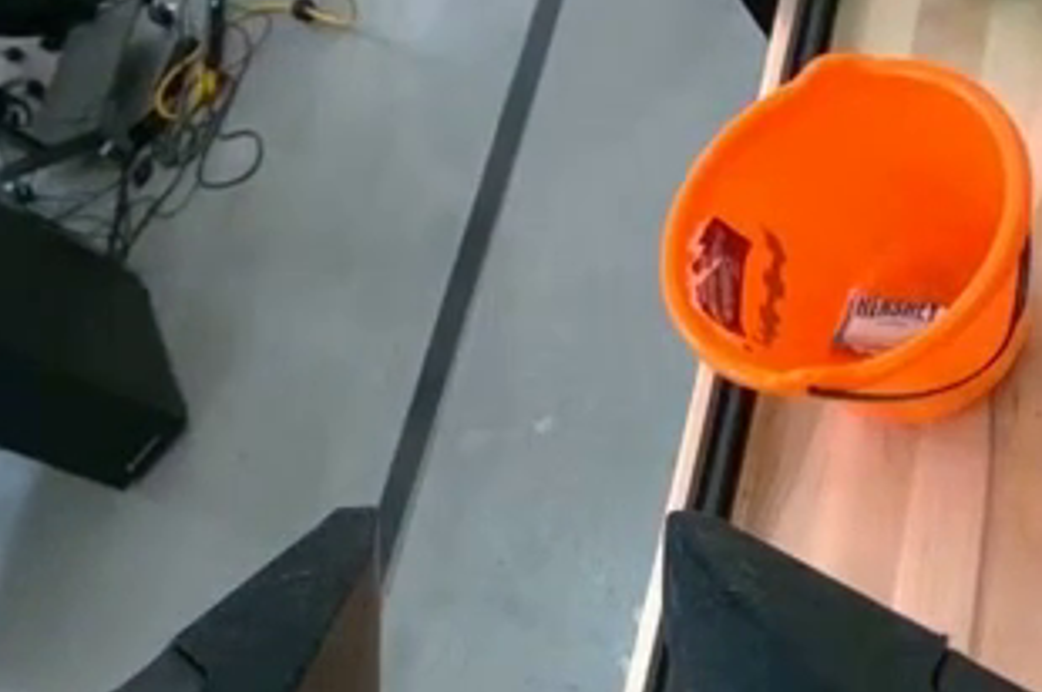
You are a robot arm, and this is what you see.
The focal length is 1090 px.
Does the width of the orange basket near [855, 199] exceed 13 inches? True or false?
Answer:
False
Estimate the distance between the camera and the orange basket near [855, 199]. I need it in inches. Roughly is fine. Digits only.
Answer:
23
